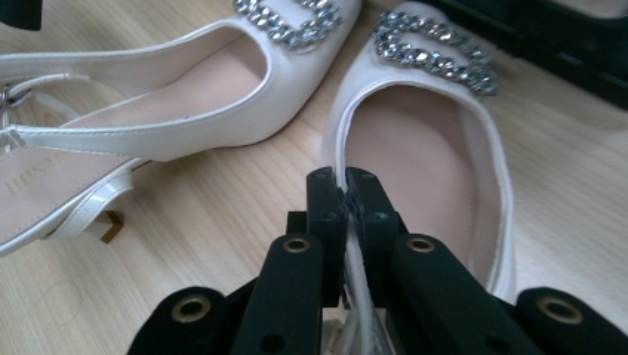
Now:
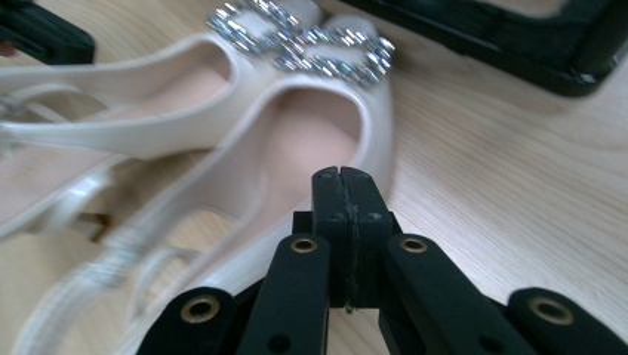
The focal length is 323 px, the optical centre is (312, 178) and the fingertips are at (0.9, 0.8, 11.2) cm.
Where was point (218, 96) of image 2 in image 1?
[250, 93]
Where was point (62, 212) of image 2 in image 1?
[79, 220]
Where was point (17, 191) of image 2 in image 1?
[26, 195]
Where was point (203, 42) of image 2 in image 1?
[227, 26]
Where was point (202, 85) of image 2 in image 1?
[226, 75]
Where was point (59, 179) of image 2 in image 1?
[73, 183]
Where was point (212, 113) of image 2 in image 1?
[242, 111]
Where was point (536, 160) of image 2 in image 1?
[594, 180]
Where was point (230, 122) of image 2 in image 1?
[262, 120]
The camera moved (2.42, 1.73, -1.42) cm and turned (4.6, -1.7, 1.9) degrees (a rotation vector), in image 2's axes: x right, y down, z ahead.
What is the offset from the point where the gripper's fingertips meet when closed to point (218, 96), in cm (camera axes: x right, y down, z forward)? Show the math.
Same point in image 1: (250, 93)
Lens distortion: small
Without the rotation = (250, 93) rotated by (-4.6, 1.7, -1.9) degrees = (259, 122)
Shift in x = 259 − 218 = 41 px
Pixels from centre = 259 − 312 = -53 px
Depth = (focal length × move right − pixels from centre × move ahead) ÷ shift = (323 × 2.42 − (-53) × (-1.42)) ÷ 41 = (781.66 − 75.26) ÷ 41 = 706.4 ÷ 41 = 17.2 cm
Right of the camera = (x − centre x) × depth ÷ focal length = (218 − 312) × 17.2 ÷ 323 = -5.0 cm
Down from the camera = (y − centre y) × depth ÷ focal length = (96 − 178) × 17.2 ÷ 323 = -4.4 cm
From the fingertips = (right, down, depth) − fingertips = (-5.0, -4.4, 17.2) − (0.9, 0.8, 11.2) = (-5.9, -5.2, 6.0) cm
Would closing now pinch that exact spot? no
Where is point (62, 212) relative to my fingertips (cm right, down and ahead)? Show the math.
Same point in image 1: (79, 220)
Lens distortion: small
Without the rotation = (79, 220) rotated by (-4.6, 1.7, -1.9) degrees = (92, 253)
Shift in y = 253 − 212 = 41 px
Pixels from centre = 253 − 178 = 75 px
Depth = (focal length × move down − pixels from centre × move ahead) ÷ shift = (323 × 1.73 − 75 × (-1.42)) ÷ 41 = (558.79 − (-106.5)) ÷ 41 = 665.29 ÷ 41 = 16.2 cm
Right of the camera ≈ -12.7 cm
Down from the camera ≈ 1.7 cm
From the fingertips = (right, down, depth) − fingertips = (-12.7, 1.7, 16.2) − (0.9, 0.8, 11.2) = (-13.6, 0.9, 5.0) cm
Would closing now pinch that exact spot? no
